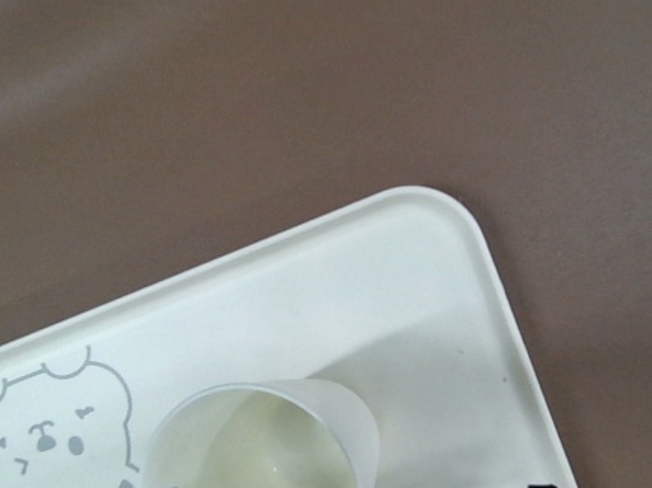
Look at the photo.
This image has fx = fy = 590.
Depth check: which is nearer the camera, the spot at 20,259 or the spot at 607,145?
spot at 607,145

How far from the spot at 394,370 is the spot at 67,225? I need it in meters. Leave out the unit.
0.179

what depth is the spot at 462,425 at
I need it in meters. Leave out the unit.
0.245

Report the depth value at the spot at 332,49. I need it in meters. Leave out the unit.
0.278

